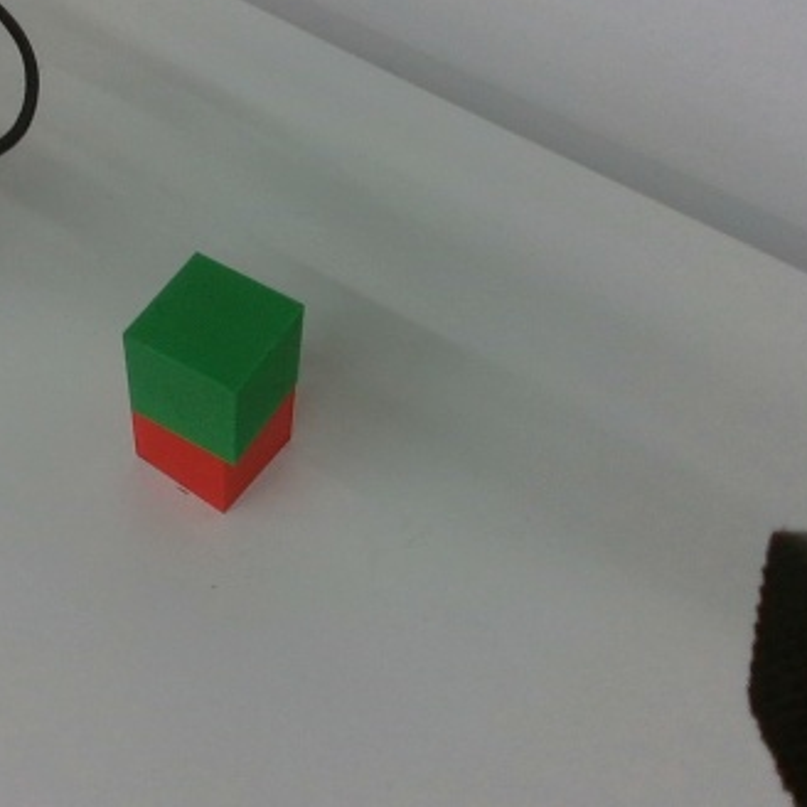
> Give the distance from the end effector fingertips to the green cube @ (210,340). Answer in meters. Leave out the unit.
0.307
